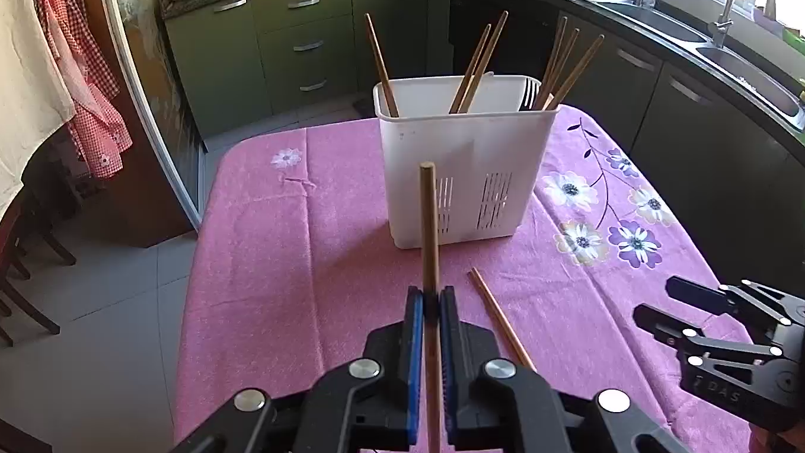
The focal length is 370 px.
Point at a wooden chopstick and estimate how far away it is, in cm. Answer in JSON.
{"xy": [430, 229], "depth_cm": 11.9}
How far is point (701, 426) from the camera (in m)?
0.222
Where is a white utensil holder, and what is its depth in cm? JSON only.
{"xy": [462, 169], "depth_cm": 29.6}
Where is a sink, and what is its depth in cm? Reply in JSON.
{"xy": [699, 58], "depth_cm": 68.4}
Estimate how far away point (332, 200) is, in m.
0.415
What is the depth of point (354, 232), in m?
0.381
